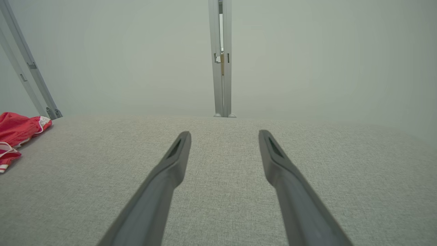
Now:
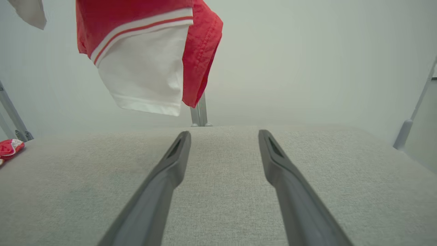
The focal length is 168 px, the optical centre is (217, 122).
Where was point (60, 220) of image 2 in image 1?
[81, 207]
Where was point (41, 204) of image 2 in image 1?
[62, 186]
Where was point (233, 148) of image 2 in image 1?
hidden
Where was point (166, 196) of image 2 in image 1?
on the gripper
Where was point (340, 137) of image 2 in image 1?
[392, 143]
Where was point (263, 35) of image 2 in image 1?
[303, 20]
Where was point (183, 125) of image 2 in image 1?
[207, 114]
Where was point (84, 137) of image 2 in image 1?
[109, 119]
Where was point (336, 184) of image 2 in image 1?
[394, 201]
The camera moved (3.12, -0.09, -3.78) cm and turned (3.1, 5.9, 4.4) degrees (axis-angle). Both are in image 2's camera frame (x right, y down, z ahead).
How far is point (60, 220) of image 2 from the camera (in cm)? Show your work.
Match in image 1: (81, 207)
Lens distortion: too large to triangulate
Estimated depth ≈ 23.7 cm
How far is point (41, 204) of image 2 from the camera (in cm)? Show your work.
Match in image 1: (62, 186)
Lens distortion: too large to triangulate
Estimated depth ≈ 26.3 cm
